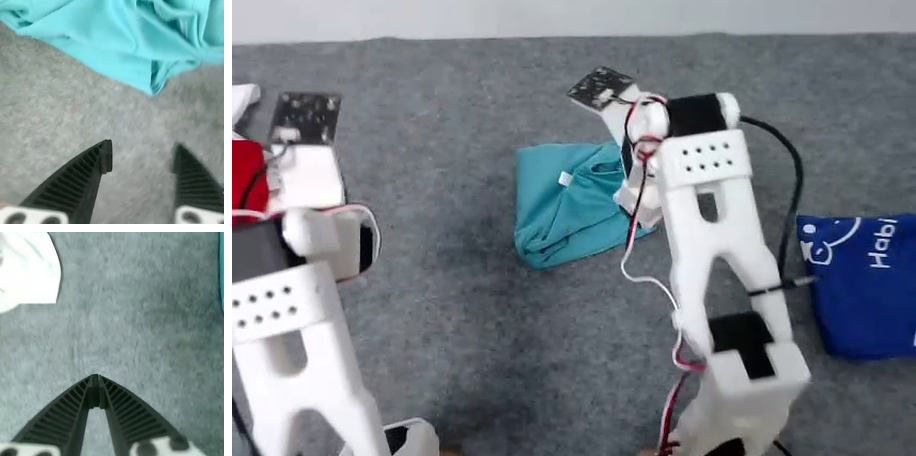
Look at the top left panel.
how far away is the teal shirt at (125,41) from the camera in this shot
Answer:
about 19.2 cm
How far would I have to move to get from pixel (122,147) to the teal shirt at (125,41) in a straight line?
Answer:
about 11.4 cm
how far pixel (156,40) from pixel (207,180)
Answer:
about 14.0 cm
Looking at this photo, what's the depth of pixel (131,135)?
Answer:
about 23.2 cm
Give the 3D distance separating pixel (149,84) and pixel (83,132).
Answer:
about 8.8 cm
How far off is pixel (83,132) from whoever took this picture?
Answer:
about 23.2 cm
Estimate depth: pixel (122,147).
Answer:
about 23.7 cm
